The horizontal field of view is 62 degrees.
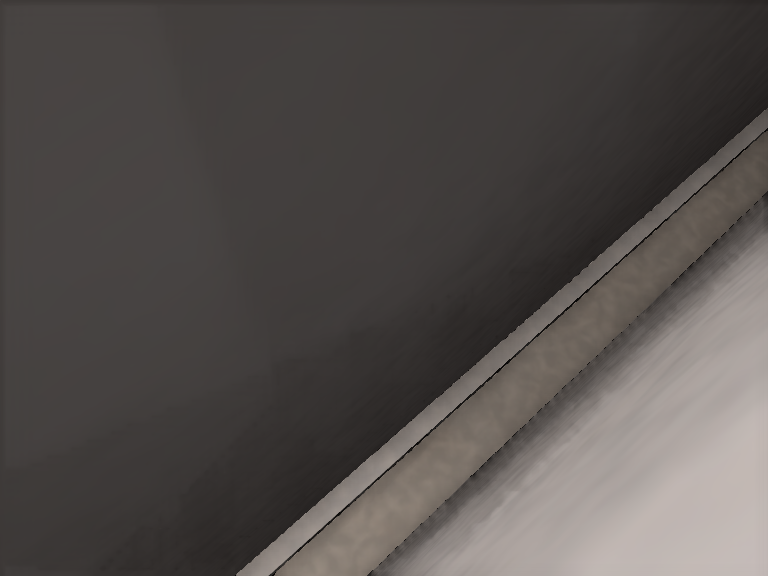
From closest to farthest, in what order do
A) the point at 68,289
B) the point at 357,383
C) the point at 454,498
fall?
1. the point at 68,289
2. the point at 357,383
3. the point at 454,498

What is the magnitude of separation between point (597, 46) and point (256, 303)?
1.024ft

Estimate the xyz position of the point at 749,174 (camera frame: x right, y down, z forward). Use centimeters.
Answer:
(123.3, -38.3, 217.7)

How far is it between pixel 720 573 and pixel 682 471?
0.295 ft

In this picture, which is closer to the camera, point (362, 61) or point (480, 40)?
point (362, 61)

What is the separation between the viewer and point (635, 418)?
39.1 cm

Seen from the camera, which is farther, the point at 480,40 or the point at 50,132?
the point at 480,40

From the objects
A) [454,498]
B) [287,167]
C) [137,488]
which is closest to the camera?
[287,167]

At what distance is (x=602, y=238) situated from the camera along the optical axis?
5.185ft

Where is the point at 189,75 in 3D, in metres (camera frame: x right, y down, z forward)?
(-0.064, -0.069, 0.211)

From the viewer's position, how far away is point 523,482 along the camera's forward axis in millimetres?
579

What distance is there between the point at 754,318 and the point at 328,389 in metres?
0.445

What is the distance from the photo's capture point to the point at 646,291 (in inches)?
76.73

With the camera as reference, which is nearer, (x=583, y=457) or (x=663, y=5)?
(x=583, y=457)

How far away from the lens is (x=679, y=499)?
0.652 feet

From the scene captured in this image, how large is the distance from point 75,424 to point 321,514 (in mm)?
1268

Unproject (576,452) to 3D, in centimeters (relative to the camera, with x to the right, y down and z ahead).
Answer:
(14.0, 12.0, 47.1)

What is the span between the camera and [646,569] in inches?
6.76

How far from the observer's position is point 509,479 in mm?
714

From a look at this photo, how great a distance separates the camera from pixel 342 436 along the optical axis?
3.369 ft

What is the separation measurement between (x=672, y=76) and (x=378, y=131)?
0.549 m

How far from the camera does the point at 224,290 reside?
13.62 inches

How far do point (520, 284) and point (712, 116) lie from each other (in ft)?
1.802
